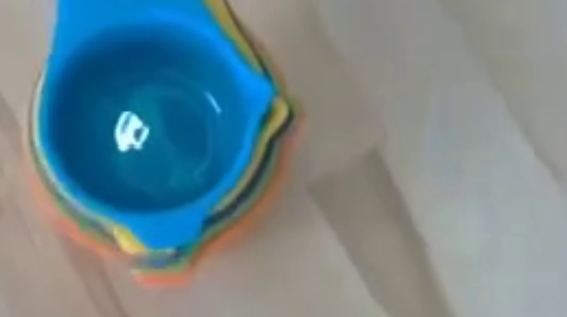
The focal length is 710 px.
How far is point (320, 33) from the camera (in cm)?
28.1
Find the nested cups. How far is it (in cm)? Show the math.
Pixel: (149, 145)
Edge pixels: (48, 48), (270, 74)
Span in the image = √((270 - 48)² + (74 - 48)²) = 224 px
Physical span ≈ 6.8 cm
Distance = focal length · physical span / span in the image = 710 · 6.8 / 224 = 21.6 cm
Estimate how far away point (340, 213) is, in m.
0.273
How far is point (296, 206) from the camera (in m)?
0.274
